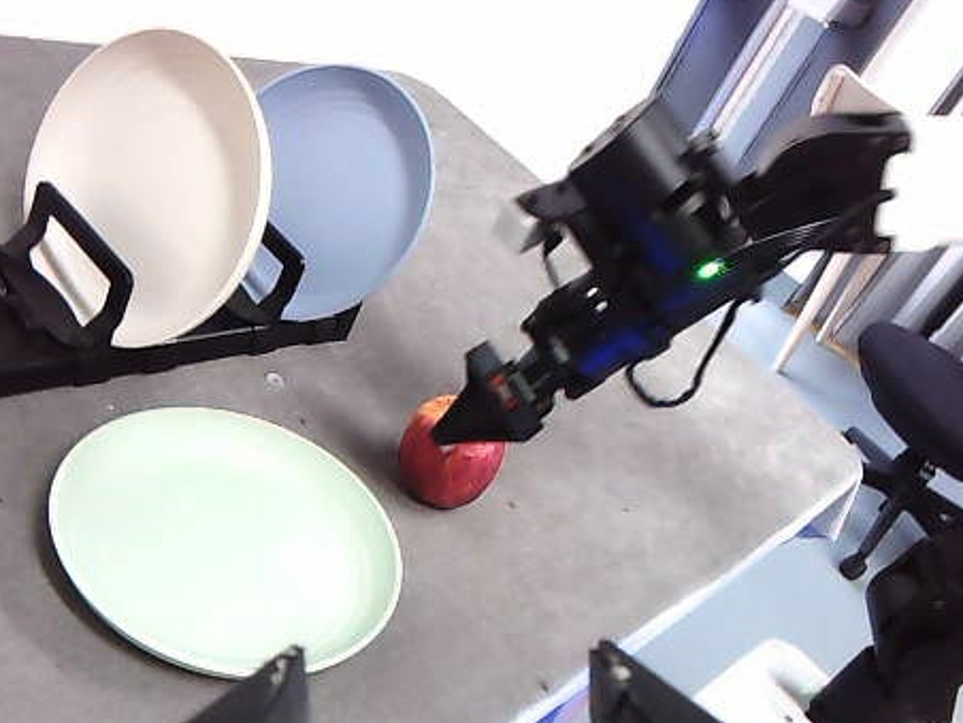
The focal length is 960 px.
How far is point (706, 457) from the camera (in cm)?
89.5
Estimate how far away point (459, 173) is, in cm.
111.9
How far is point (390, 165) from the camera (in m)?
0.718
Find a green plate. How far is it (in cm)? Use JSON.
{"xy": [218, 538], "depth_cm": 56.3}
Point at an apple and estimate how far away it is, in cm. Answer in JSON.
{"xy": [446, 474], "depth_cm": 65.0}
